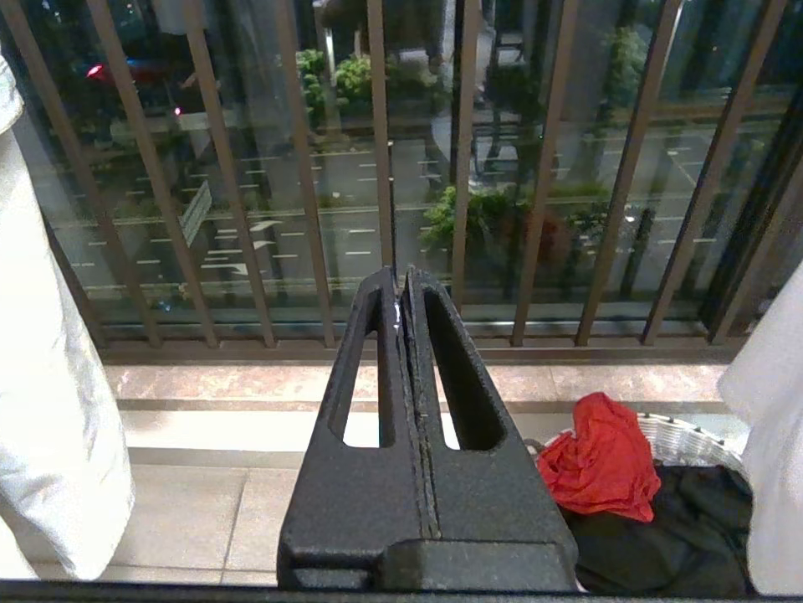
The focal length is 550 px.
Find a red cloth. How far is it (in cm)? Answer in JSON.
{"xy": [600, 469], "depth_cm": 78.6}
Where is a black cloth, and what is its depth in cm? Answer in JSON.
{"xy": [659, 535], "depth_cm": 78.3}
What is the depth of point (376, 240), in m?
0.976
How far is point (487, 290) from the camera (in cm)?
103.9
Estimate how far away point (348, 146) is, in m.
0.877
